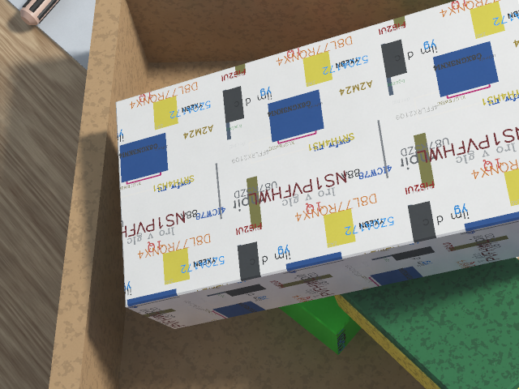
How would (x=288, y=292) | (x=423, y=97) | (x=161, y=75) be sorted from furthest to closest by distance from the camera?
(x=161, y=75), (x=288, y=292), (x=423, y=97)

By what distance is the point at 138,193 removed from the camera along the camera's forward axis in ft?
1.495

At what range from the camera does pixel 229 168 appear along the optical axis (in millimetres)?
441

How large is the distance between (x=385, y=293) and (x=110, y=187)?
15.1 cm

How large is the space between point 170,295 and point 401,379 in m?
0.142

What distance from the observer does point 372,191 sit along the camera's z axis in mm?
411

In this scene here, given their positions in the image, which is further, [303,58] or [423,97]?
[303,58]

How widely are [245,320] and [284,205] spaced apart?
0.122m

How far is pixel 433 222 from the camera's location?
15.61 inches

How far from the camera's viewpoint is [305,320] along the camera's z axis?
0.507m

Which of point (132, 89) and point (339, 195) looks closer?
point (339, 195)

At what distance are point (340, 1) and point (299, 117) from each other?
0.129 meters

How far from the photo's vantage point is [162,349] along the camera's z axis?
526 millimetres

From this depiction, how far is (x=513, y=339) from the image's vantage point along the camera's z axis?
421 mm

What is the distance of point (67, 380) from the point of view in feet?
1.472

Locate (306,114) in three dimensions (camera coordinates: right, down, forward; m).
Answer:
(0.021, -0.035, 0.435)

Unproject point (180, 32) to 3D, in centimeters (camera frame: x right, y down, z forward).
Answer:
(-4.5, -9.2, 57.3)

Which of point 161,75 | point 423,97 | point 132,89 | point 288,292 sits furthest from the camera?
point 161,75

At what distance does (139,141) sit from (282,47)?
150 mm

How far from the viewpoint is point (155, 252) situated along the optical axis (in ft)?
1.450

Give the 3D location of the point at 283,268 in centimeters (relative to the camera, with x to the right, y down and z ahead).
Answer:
(1.0, 3.1, 41.5)

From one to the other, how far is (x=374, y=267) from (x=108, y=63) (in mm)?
187

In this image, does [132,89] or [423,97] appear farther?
[132,89]
